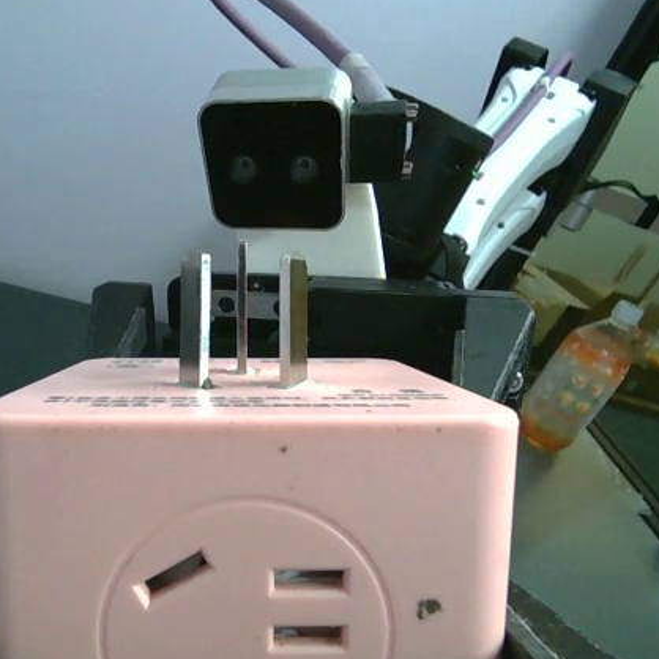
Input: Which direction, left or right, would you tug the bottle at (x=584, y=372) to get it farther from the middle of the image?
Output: right
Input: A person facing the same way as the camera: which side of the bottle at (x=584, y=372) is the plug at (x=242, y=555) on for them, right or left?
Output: left
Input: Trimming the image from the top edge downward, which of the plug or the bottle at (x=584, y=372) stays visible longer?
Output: the plug
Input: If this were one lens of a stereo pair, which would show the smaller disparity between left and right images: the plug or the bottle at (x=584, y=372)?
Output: the bottle
